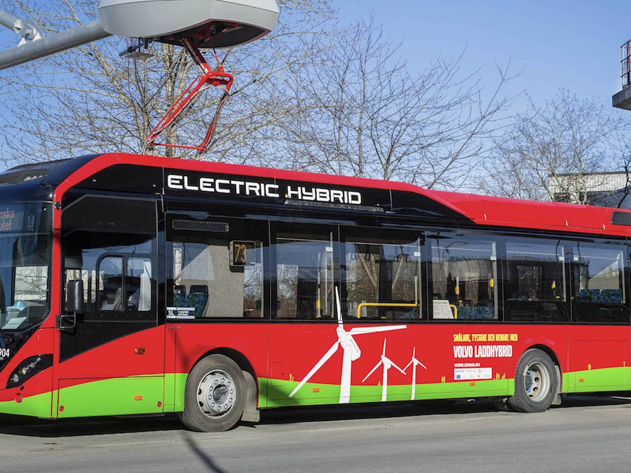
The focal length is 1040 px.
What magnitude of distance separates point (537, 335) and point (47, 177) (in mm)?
8682

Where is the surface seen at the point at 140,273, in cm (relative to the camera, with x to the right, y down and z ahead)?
(-211, 44, 1244)

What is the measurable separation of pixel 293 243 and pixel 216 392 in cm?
224

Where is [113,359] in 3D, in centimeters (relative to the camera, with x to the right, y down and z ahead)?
(-237, 144, 1219)

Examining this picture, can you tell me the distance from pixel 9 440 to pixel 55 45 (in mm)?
4754

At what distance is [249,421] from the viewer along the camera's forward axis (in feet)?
45.8

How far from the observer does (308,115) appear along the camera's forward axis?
25481mm

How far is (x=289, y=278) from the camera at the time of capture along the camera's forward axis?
1396 centimetres

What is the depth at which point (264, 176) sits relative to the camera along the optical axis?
45.8 feet

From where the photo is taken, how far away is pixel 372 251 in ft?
48.8

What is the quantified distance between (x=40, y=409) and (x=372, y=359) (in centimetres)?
499

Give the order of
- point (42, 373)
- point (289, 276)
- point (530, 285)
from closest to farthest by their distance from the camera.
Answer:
point (42, 373) < point (289, 276) < point (530, 285)

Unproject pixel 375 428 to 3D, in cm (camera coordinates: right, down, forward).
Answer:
(82, 263, 1425)

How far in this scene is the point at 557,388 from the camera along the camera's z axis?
17303 millimetres

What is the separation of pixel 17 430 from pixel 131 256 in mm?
2950

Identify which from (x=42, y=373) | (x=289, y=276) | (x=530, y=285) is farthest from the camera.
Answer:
(x=530, y=285)

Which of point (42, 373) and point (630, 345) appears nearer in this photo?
point (42, 373)

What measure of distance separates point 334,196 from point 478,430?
3.77 meters

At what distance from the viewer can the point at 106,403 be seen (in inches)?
477

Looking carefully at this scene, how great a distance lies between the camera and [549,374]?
1725cm

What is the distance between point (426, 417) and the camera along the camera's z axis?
53.8 ft

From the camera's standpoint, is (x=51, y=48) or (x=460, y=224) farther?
(x=460, y=224)

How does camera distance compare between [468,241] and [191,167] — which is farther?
[468,241]
